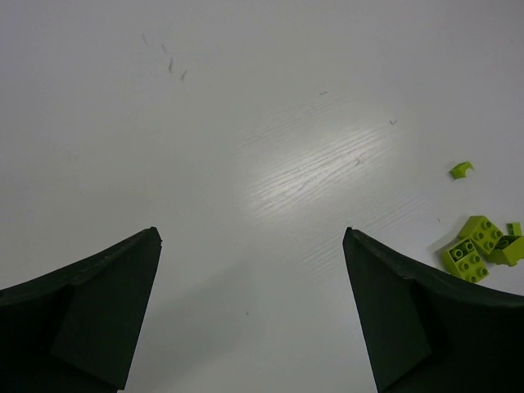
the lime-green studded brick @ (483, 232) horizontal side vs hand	right
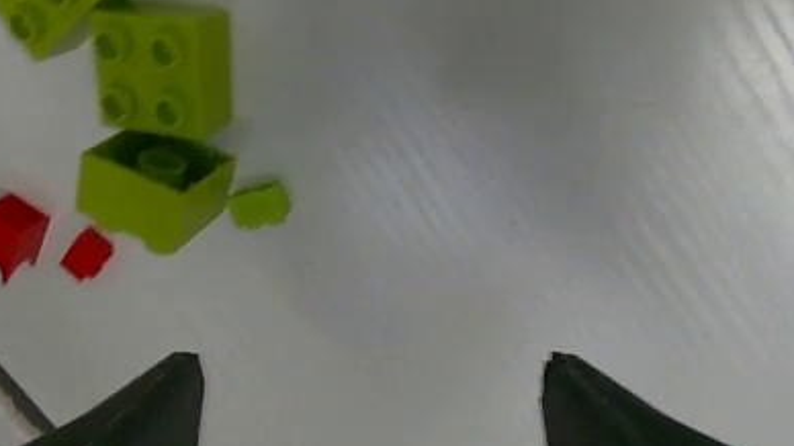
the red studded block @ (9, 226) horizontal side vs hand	left
